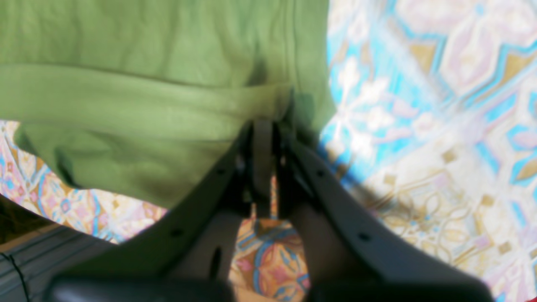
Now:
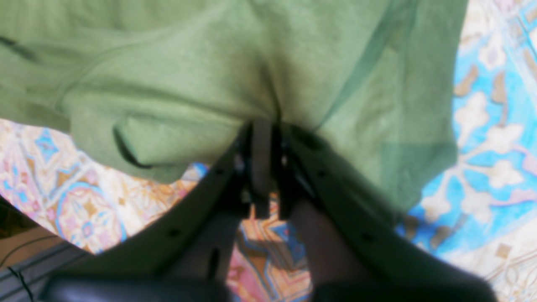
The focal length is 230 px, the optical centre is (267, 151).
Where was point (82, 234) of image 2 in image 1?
[61, 210]
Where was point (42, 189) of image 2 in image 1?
[25, 175]
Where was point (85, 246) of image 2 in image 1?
[65, 222]
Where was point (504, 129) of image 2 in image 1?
[373, 84]
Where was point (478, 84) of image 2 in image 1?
[350, 52]
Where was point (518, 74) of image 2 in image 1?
[377, 41]
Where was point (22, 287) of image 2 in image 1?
[13, 269]
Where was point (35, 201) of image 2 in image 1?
[20, 186]
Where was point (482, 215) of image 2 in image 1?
[366, 151]
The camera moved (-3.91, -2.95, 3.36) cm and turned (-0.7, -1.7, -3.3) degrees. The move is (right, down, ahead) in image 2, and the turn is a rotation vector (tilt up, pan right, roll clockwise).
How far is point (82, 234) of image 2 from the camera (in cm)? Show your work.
Same point in image 1: (61, 210)
Lens distortion: small
With the camera's turn undone = (61, 210) rotated by (0.7, 1.7, 3.3) degrees = (71, 194)
Disparity in y = 194 - 234 = -40 px
Pixels from centre = 194 - 151 = 43 px
Depth = (focal length * move down - pixels from centre * move ahead) / disparity = (230 * (-2.95) - 43 * 3.36) / (-40) = (-678.5 - 144.48) / (-40) = -822.98 / (-40) = 20.6 cm
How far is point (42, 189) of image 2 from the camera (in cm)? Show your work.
Same point in image 1: (25, 175)
Lens distortion: small
With the camera's turn undone = (25, 175) rotated by (0.7, 1.7, 3.3) degrees = (38, 158)
Disparity in y = 158 - 189 = -31 px
Pixels from centre = 158 - 151 = 7 px
Depth = (focal length * move down - pixels from centre * move ahead) / disparity = (230 * (-2.95) - 7 * 3.36) / (-31) = (-678.5 - 23.52) / (-31) = -702.02 / (-31) = 22.6 cm
